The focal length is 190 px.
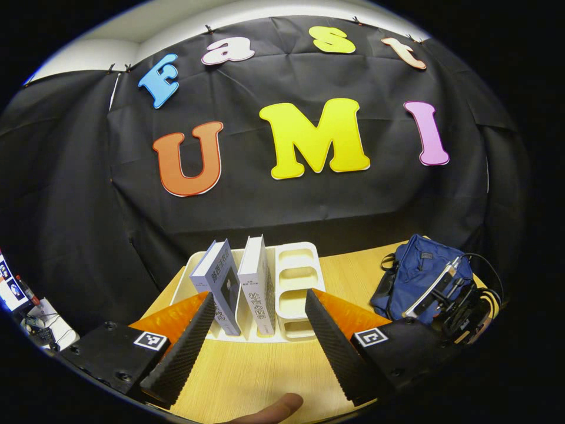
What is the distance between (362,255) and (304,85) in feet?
2.33

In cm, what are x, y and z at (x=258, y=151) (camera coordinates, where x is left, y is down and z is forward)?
(6.9, -20.9, 53.8)

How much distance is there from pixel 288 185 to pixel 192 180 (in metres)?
0.32

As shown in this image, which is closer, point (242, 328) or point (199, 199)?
point (242, 328)

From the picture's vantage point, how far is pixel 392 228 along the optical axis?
62.7 centimetres

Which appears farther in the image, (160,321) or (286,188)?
(286,188)

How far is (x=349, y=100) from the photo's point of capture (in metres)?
0.48

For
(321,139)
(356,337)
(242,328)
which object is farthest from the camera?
(321,139)

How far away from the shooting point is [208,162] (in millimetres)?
544

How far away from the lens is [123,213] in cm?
57.9

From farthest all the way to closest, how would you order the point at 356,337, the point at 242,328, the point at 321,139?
the point at 321,139, the point at 242,328, the point at 356,337

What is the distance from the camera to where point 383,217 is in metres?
0.61

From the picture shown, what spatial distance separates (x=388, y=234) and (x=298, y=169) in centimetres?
44.0

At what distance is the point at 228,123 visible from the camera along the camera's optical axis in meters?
0.52

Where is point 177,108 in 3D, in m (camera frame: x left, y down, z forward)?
(0.365, -0.431, 0.496)

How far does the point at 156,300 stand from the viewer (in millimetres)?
469

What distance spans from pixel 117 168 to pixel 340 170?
0.86 meters

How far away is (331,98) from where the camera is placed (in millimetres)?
481

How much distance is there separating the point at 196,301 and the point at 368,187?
1.967 feet

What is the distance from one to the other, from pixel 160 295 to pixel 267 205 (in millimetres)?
534

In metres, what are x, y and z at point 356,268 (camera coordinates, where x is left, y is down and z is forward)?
(-0.262, 0.221, 0.588)

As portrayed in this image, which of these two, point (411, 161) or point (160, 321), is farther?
point (411, 161)

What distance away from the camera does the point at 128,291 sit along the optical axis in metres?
0.56
